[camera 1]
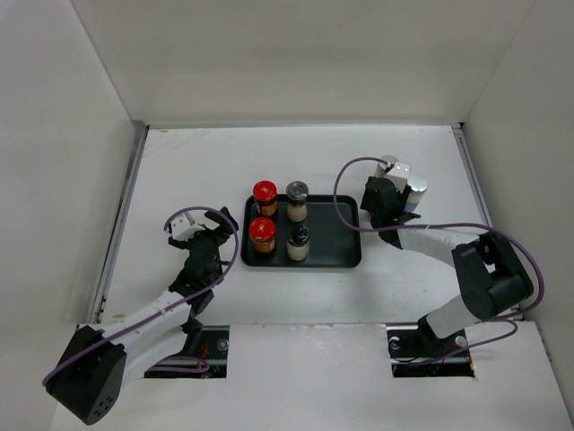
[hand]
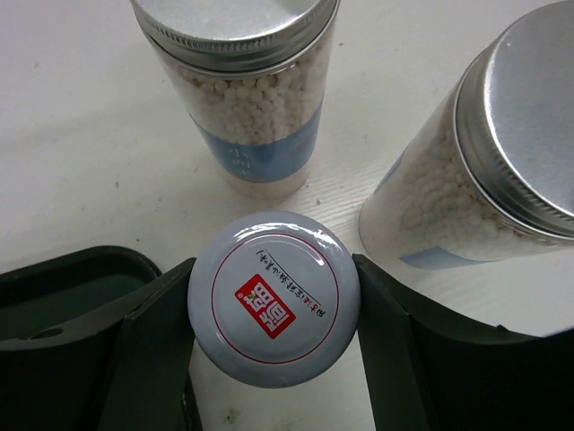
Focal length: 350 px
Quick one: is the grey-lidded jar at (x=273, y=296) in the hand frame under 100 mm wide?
yes
